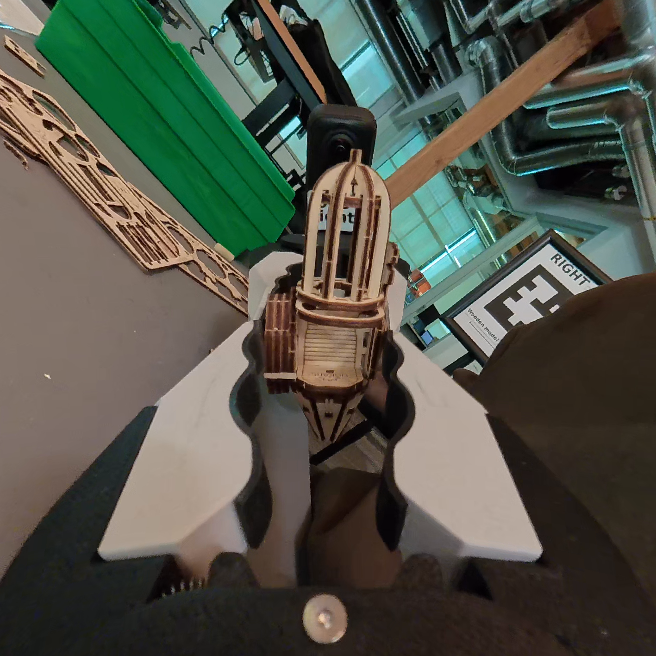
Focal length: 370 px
<question>Determine whether the point at column 24, row 135 is located at a distance greater than 100 millimeters from the camera.
Options: Yes | No</question>
<answer>Yes</answer>
<question>Is distance camera to the point at column 172, row 428 smaller than 41 millimeters?
Options: Yes | No</question>
<answer>No</answer>
<question>In this picture, how far from the camera is the green bin at column 156, row 113?
Options: 646 millimeters | 415 millimeters</question>
<answer>415 millimeters</answer>
<question>Given the point at column 545, row 158 and the point at column 113, row 534, return the one closer to the camera.
Options: the point at column 545, row 158 | the point at column 113, row 534</question>
<answer>the point at column 113, row 534</answer>
<question>Is the point at column 550, row 461 nearer to the camera than the point at column 649, row 474, or the other way round?
Options: the point at column 550, row 461 | the point at column 649, row 474</question>
<answer>the point at column 649, row 474</answer>
<question>Quick one: depth of the point at column 618, row 240?
Options: 2863 millimeters | 1359 millimeters</question>
<answer>2863 millimeters</answer>
<question>The point at column 618, row 240 and the point at column 545, row 158: distance?
Options: 1896 millimeters | 1056 millimeters | 588 millimeters</question>
<answer>1056 millimeters</answer>
